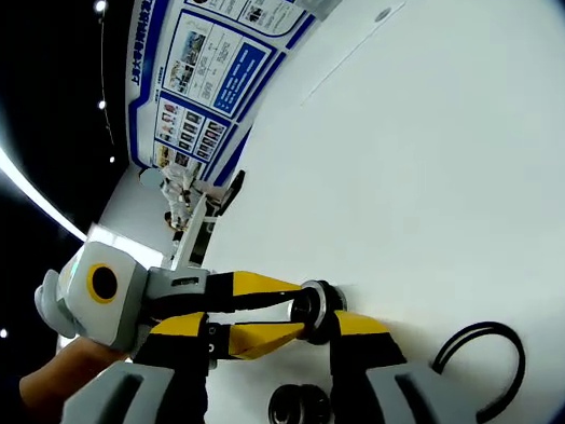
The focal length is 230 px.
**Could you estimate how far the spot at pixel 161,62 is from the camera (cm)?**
193

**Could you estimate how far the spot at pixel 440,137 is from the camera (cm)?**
11

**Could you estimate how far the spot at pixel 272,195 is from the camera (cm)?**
35

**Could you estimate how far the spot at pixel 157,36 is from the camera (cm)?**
162

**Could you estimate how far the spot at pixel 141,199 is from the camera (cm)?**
384

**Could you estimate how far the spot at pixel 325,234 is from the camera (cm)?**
19

